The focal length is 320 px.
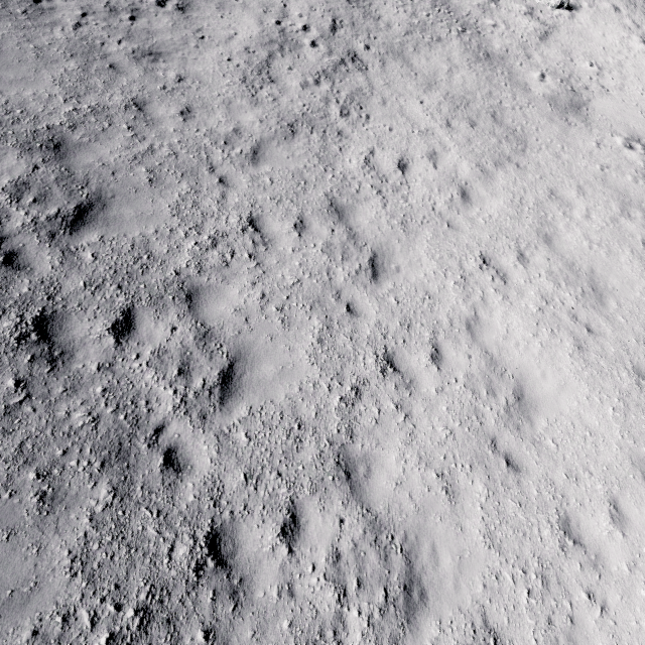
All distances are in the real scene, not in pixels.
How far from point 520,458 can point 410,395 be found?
235 cm

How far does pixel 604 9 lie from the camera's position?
18281 mm

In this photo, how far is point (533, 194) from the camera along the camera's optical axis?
9812mm

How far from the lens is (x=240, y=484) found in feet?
15.7

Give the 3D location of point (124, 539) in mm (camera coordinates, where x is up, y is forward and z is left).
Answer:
(-2760, 4098, 2516)

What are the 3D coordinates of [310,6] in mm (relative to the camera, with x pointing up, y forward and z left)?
(12162, 12414, 446)

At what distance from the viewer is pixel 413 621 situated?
15.0 ft

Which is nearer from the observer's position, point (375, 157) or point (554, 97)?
point (375, 157)

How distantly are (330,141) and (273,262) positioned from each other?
4.68 meters

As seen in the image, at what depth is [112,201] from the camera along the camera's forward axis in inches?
245

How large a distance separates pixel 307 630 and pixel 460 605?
2296 mm

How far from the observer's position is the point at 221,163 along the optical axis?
7.54m

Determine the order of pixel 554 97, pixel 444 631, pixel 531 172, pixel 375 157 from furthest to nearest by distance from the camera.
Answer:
pixel 554 97
pixel 531 172
pixel 375 157
pixel 444 631

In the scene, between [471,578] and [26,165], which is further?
[26,165]

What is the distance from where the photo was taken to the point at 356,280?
7090 mm

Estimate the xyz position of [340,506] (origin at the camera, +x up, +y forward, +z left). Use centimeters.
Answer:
(-286, 502, -27)

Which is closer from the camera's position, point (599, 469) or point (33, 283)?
point (33, 283)

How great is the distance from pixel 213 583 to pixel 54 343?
13.4ft

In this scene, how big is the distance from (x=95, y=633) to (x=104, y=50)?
11428 mm

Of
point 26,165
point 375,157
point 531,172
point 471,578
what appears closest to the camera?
point 471,578

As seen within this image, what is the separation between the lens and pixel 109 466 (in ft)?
14.4

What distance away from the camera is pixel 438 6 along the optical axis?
15.2m

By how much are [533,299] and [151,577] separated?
29.8 feet
